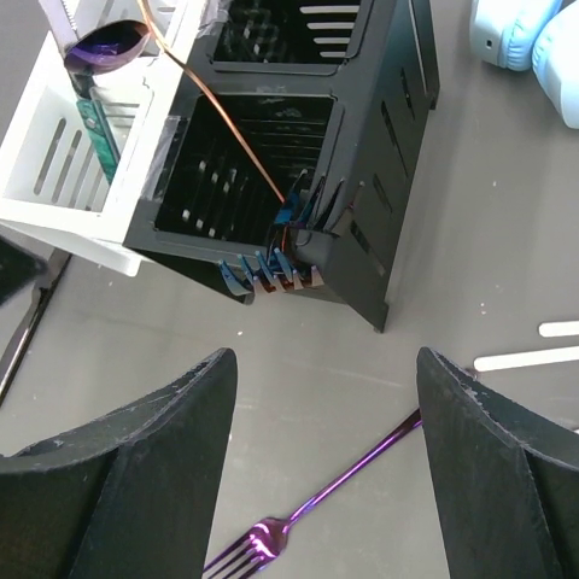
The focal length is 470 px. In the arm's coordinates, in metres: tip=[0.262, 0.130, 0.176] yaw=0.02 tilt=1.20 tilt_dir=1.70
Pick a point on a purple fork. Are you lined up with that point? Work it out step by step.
Purple fork: pixel (250, 554)
Spot straight below the gripper: (403, 402)
Gap right in the picture ≈ -0.103 m
Gap up in the picture ≈ -0.093 m
Picture right, in the arm's axes = (cos(yaw), sin(yaw)) = (cos(0.02), sin(0.02)) = (1.000, 0.020)
Picture up, in the arm's axes = (-sin(yaw), cos(yaw)) = (-0.020, 1.000)
Move = gap right × picture right + gap up × picture up = -0.103 × (1.000, 0.020) + (-0.093) × (-0.020, 1.000) = (-0.101, -0.095) m
Goal = tip + move = (0.262, 0.130) + (-0.101, -0.095) = (0.161, 0.035) m
Distance to move = √((-0.101)² + (-0.095)²) = 0.139 m
Lined up (within 0.02 m)? 0.139 ≥ 0.02, so no
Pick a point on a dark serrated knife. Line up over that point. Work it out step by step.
Dark serrated knife: pixel (52, 280)
Spot straight below the gripper: (403, 402)
Gap right in the picture ≈ -0.296 m
Gap up in the picture ≈ 0.109 m
Picture right, in the arm's axes = (cos(yaw), sin(yaw)) = (cos(0.02), sin(0.02)) = (1.000, 0.020)
Picture up, in the arm's axes = (-sin(yaw), cos(yaw)) = (-0.020, 1.000)
Move = gap right × picture right + gap up × picture up = -0.296 × (1.000, 0.020) + 0.109 × (-0.020, 1.000) = (-0.298, 0.103) m
Goal = tip + move = (0.262, 0.130) + (-0.298, 0.103) = (-0.036, 0.233) m
Distance to move = √((-0.298)² + 0.103²) = 0.315 m
Already lined up (within 0.02 m)? 0.315 ≥ 0.02, so no
